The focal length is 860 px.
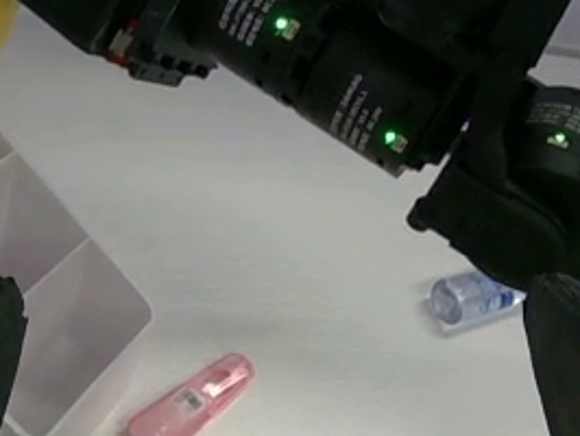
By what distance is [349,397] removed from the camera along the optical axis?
20.37 inches

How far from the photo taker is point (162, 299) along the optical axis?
0.52 m

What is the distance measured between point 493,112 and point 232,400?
10.25 inches

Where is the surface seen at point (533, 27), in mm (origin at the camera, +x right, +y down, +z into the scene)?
(81, -63, 280)

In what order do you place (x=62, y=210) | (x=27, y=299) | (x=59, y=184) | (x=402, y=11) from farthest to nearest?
(x=59, y=184) > (x=62, y=210) > (x=27, y=299) > (x=402, y=11)

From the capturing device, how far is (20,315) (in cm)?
15.6

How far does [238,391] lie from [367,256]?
0.510ft

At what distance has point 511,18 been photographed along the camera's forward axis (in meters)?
0.28

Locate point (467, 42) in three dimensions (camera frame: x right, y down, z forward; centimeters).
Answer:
(6.1, -6.0, 28.8)

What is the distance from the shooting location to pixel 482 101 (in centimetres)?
29.4

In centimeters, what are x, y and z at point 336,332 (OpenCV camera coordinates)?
(3.0, 7.3, 54.7)

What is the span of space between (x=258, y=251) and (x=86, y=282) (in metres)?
0.15

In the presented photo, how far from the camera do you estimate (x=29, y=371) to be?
45.4cm

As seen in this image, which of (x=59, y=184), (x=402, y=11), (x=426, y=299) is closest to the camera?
(x=402, y=11)

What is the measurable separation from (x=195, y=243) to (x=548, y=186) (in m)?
0.30

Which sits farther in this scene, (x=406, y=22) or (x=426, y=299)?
(x=426, y=299)

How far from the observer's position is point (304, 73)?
318mm

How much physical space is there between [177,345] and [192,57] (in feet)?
0.69

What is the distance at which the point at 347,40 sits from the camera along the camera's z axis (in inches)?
12.25

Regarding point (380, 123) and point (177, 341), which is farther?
point (177, 341)

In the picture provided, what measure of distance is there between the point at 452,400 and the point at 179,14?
1.065 feet

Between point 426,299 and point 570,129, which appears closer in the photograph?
point 570,129

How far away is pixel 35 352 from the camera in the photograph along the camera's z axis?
0.45m
